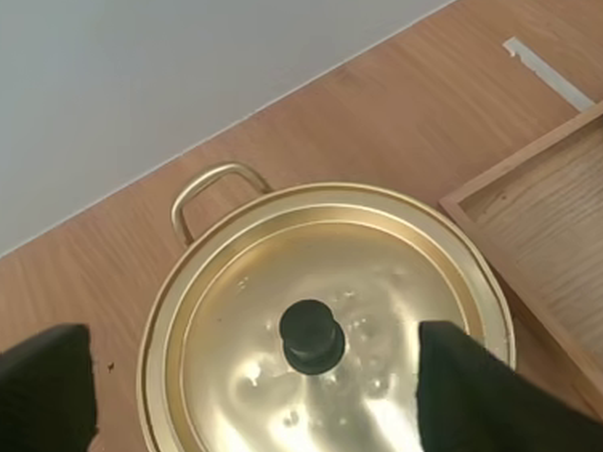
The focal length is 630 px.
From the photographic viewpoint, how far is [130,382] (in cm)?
37.2

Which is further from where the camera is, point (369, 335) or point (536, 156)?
point (536, 156)

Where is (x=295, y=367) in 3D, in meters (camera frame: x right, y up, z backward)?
(-0.002, -0.061, -0.275)

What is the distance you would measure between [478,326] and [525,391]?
19.8 cm

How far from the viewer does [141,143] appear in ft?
1.389

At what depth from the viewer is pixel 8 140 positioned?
1.206 feet

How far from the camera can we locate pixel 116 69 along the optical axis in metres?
0.368

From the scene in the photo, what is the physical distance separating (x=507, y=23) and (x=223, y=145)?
0.228 m

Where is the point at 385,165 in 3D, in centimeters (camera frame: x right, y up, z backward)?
(5.6, 4.0, -41.2)

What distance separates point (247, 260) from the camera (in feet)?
1.043

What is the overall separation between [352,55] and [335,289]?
0.758 ft

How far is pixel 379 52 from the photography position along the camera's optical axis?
0.462 meters

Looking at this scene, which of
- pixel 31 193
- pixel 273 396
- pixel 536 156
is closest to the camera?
pixel 273 396

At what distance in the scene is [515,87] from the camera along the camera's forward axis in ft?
1.384

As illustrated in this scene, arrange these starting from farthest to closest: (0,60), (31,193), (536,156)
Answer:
(31,193) > (536,156) > (0,60)

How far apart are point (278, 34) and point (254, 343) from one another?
0.219 m

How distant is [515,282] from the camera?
33.2cm

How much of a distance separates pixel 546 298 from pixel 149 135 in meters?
0.269

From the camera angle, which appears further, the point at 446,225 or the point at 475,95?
the point at 475,95

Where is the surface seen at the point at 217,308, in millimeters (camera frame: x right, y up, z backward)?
(-40, -40, -306)

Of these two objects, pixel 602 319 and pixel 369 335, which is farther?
pixel 602 319

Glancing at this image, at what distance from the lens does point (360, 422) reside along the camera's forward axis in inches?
10.40

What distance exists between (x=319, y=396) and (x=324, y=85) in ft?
0.841
